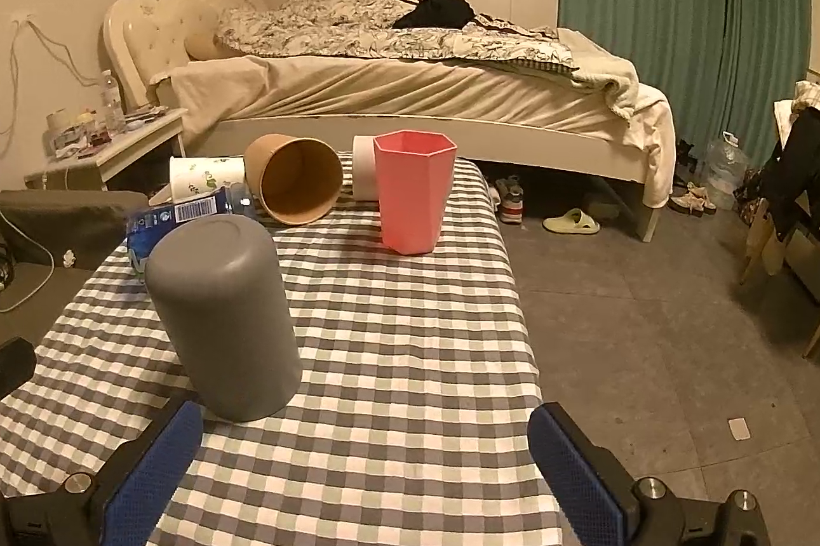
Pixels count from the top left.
**Question:** Determine whether the pink cup located at (413,190) is narrower than 10 centimetres.
**Answer:** yes

**Question:** How much distance lies between the brown paper cup located at (296,176) and the bed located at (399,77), point to point? (Unit: centimeters) A rough figure will do. Write numbers in words.
**Answer:** ninety centimetres

**Question:** Checking: how far is the table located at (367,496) from my camera right now? (Unit: centimeters) A rough figure will do. Write numbers in words.
**Answer:** eighteen centimetres

**Question:** Report the point-to-point distance between the pink cup located at (413,190) and the table. (Unit: centimeters) A rough figure will do. Write numbers in words.
**Answer:** twenty-two centimetres

**Question:** Can you see whether the bed or the pink cup located at (413,190) is farther from the camera?
**Answer:** the bed

